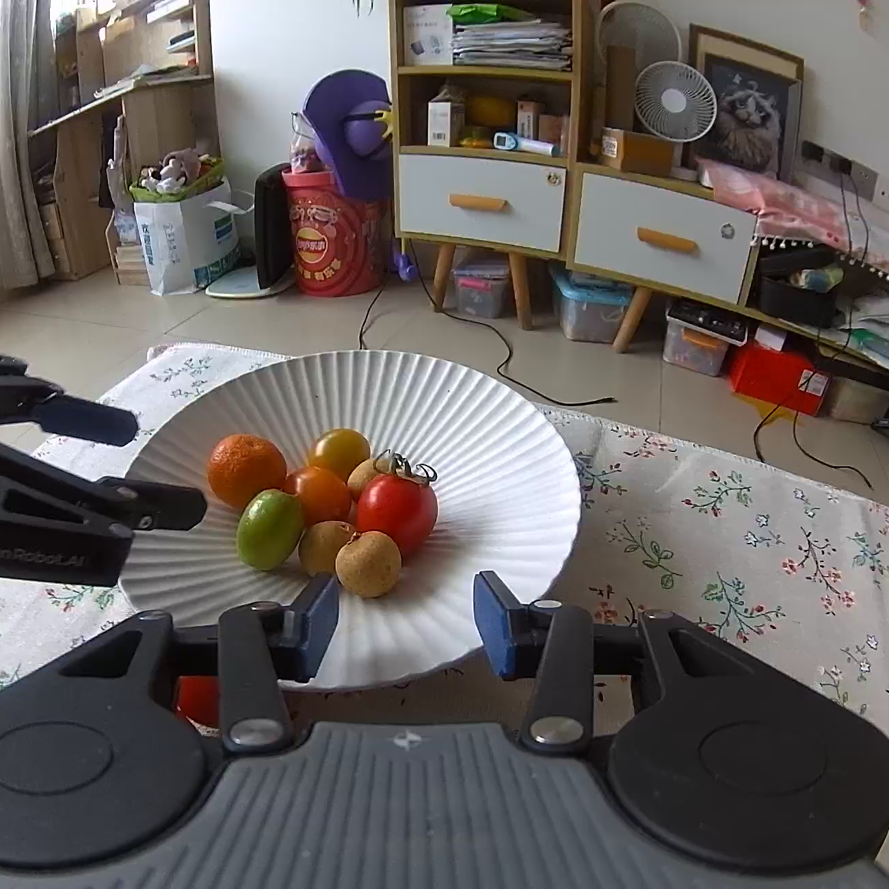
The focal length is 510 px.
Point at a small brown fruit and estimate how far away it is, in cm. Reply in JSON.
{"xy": [369, 563], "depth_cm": 18.3}
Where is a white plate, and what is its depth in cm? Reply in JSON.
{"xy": [506, 489], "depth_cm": 22.5}
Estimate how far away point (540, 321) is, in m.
1.11
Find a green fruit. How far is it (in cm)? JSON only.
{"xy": [271, 526], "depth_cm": 19.7}
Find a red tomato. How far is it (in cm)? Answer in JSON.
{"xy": [400, 507], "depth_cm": 20.2}
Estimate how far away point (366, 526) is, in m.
0.20
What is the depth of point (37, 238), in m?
1.48
